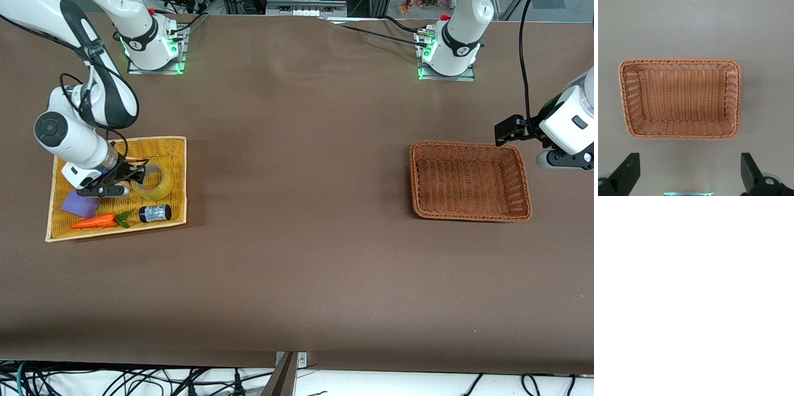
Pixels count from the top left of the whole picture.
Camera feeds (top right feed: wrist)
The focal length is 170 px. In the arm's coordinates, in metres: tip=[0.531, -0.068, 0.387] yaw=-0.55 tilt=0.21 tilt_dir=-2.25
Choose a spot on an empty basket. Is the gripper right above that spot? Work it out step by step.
Empty basket: pixel (678, 63)
Where the gripper would land: (701, 76)
Error right in the image ~ -0.060 m
Error up in the image ~ 0.049 m
Image right, in the arm's axes = (cos(yaw), sin(yaw)) = (cos(-0.55), sin(-0.55)) = (0.853, -0.523)
Image up, in the arm's axes = (-sin(yaw), cos(yaw)) = (0.523, 0.853)
Move = error right * image right + error up * image up = -0.060 * (0.853, -0.523) + 0.049 * (0.523, 0.853) = (-0.026, 0.073) m
Goal = tip + move = (0.531, -0.068) + (-0.026, 0.073) = (0.505, 0.005) m
Length of the move = sqrt((-0.026)**2 + 0.073**2) = 0.077 m
Lined up (within 0.02 m)? 0.077 >= 0.02, so no
